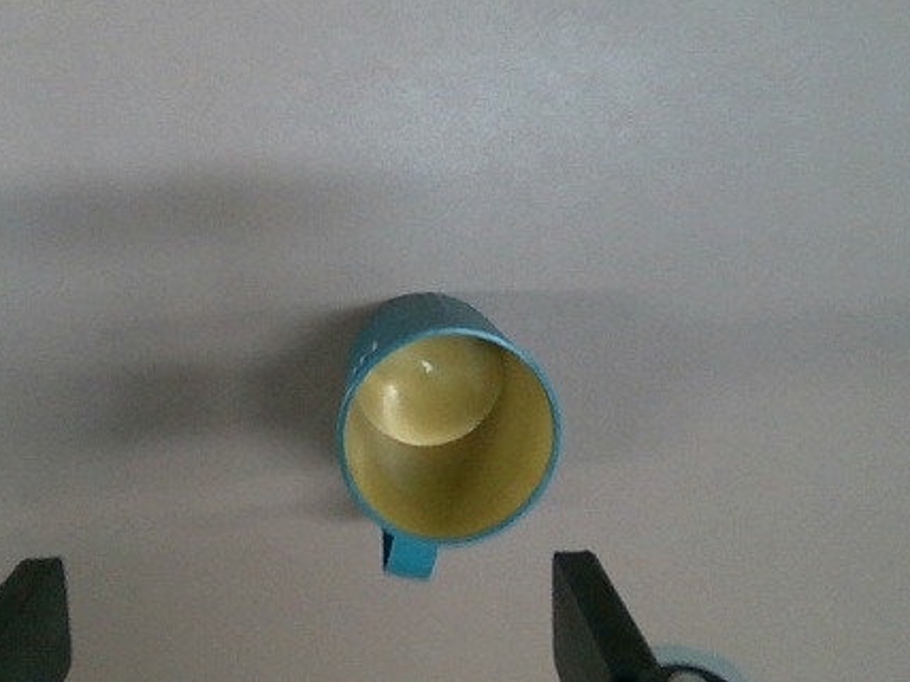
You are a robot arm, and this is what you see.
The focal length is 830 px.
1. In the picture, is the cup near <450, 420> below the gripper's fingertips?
no
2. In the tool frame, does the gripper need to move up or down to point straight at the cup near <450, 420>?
down
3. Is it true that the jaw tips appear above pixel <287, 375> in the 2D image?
no
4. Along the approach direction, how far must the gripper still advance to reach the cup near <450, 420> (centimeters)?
22.5
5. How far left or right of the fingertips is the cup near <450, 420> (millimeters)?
52 right
